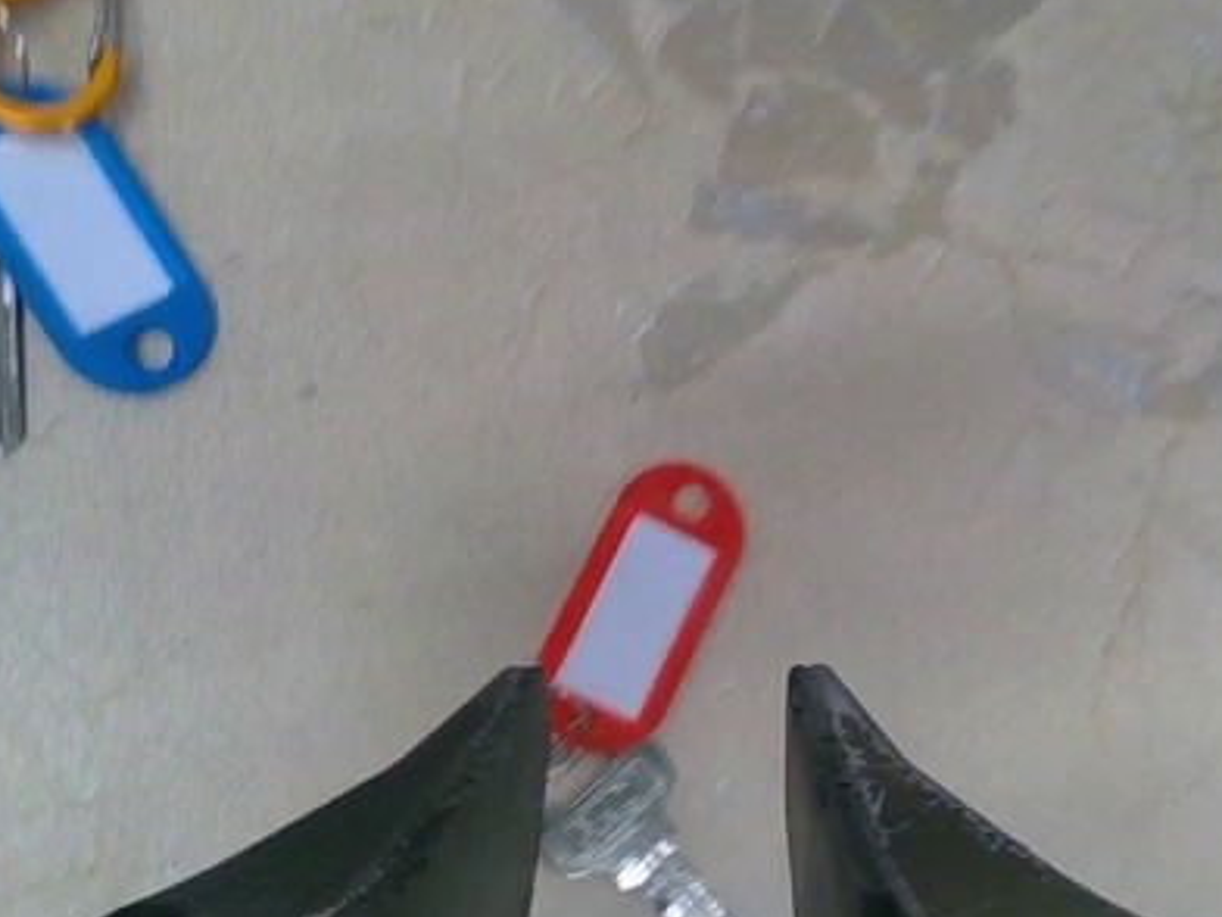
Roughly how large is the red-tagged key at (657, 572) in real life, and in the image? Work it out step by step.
Actual size ≈ 4.9 cm
Opposite edges: (572, 744), (707, 473)
Size in the image = √((707 - 572)² + (744 - 473)²) = 303 px
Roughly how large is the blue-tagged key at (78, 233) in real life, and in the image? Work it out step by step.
Actual size ≈ 4.1 cm
Opposite edges: (14, 134), (175, 383)
Size in the image = √((175 - 14)² + (383 - 134)²) = 297 px
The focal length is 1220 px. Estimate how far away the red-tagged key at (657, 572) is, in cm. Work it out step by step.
Depth = focal length × actual size / size in the image = 1220 × 4.9 / 303 = 19.7 cm
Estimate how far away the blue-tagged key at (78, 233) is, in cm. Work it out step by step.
Depth = focal length × actual size / size in the image = 1220 × 4.1 / 297 = 16.8 cm
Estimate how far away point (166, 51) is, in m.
0.183
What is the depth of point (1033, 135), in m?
0.226
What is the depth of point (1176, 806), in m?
0.222
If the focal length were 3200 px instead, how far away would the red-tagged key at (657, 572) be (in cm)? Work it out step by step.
Depth = focal length × actual size / size in the image = 3200 × 4.9 / 303 = 51.7 cm
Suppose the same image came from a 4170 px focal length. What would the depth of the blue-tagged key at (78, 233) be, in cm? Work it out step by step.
Depth = focal length × actual size / size in the image = 4170 × 4.1 / 297 = 57.6 cm
